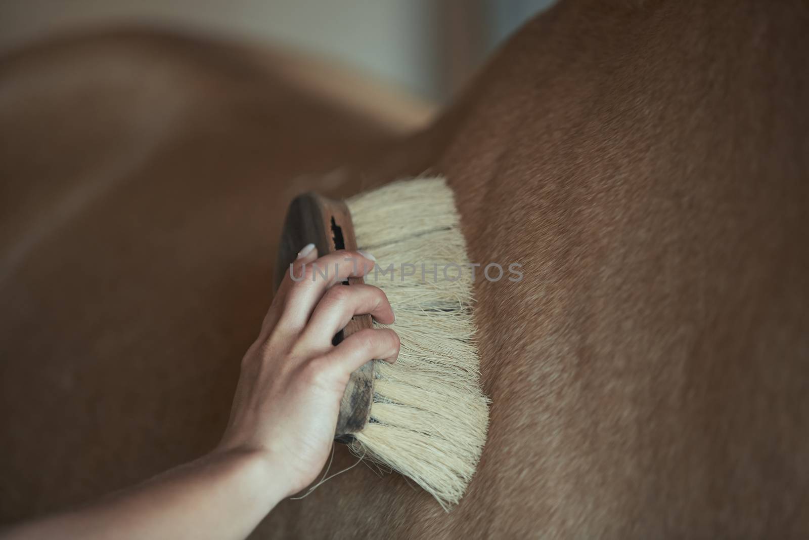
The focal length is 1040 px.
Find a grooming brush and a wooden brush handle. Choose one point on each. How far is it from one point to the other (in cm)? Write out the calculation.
Grooming brush: at (427, 324), depth ≈ 68.7 cm
Wooden brush handle: at (328, 240), depth ≈ 70.4 cm
Gap in the image plane ≈ 8.7 cm
Depth gap = 70.4 − 68.7 = 1.7 cm
Straight-line distance = √(gap in the image plane² + depth gap²) = √(8.7² + 1.7²) = 8.9 cm
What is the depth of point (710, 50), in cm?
59.7
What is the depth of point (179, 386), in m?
0.853
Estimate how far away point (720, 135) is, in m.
0.566
